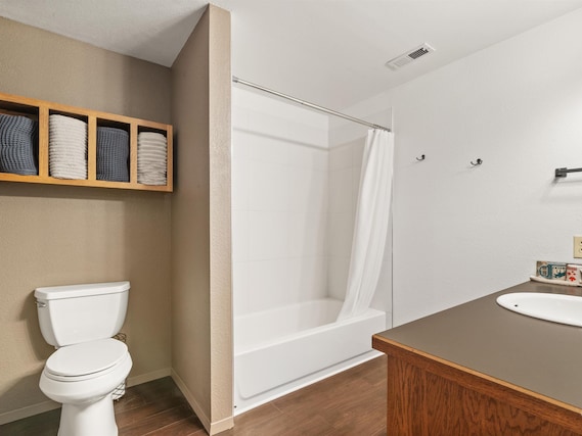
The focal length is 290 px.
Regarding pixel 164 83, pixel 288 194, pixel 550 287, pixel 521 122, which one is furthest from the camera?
pixel 288 194

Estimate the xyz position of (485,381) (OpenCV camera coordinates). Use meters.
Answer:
(0.43, 0.36, 0.63)

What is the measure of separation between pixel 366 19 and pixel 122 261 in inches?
86.3

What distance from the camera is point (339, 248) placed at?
3.02 m

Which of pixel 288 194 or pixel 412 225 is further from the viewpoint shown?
pixel 288 194

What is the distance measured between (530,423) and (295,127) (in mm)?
2708

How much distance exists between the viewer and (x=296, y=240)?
2.93 m

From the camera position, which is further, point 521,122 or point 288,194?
point 288,194

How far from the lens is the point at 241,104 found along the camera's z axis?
8.44 ft

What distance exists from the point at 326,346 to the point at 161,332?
3.98 ft

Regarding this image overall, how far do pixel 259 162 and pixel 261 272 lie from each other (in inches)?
39.5

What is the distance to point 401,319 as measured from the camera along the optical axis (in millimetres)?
2447

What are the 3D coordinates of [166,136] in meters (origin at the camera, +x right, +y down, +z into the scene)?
(-0.86, -0.57, 2.06)

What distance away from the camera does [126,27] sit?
177cm

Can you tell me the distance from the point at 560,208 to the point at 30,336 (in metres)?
3.14

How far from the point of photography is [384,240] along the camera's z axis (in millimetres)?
2467

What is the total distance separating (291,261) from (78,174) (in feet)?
5.97

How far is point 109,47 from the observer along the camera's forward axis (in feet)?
6.54

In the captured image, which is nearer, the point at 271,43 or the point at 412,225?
the point at 271,43

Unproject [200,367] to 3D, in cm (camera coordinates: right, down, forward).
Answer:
(-51, 85, 168)

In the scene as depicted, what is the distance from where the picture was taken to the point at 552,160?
1.63 meters

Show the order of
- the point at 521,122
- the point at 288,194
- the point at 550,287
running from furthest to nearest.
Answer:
the point at 288,194
the point at 521,122
the point at 550,287

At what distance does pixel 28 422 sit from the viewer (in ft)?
5.59
